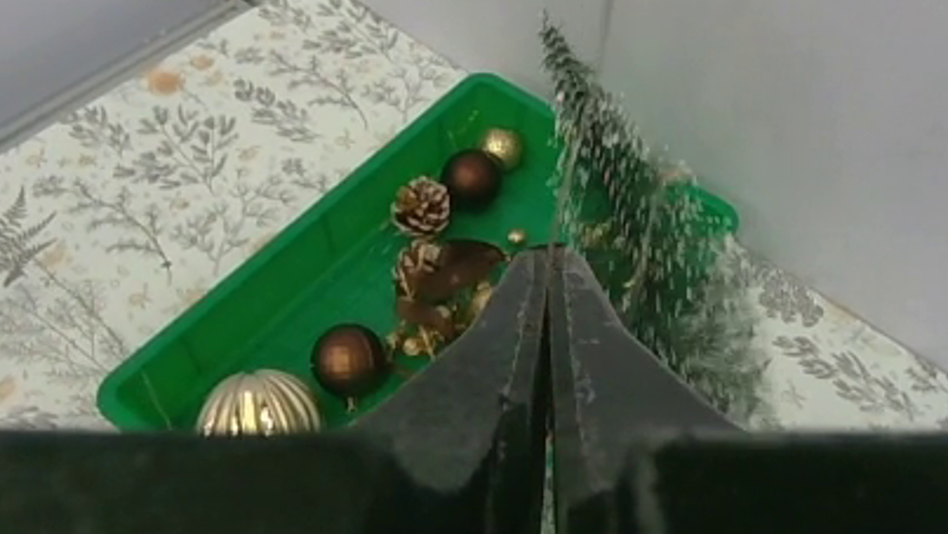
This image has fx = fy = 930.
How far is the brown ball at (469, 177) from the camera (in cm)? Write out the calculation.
Actual size ≈ 4.7 cm
Endpoints: (450, 158), (493, 202)
Size in pixels = √((493 - 450)² + (202 - 158)²) = 62 px
Distance = focal length × actual size / size in pixels = 930 × 4.7 / 62 = 70.5 cm
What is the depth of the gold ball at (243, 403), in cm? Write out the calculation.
Actual size ≈ 6.6 cm
Endpoints: (202, 405), (317, 400)
Size in pixels = √((317 - 202)² + (405 - 400)²) = 115 px
Distance = focal length × actual size / size in pixels = 930 × 6.6 / 115 = 53.4 cm
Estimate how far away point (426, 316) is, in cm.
62.7
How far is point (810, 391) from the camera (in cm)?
63.7
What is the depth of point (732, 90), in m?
0.627
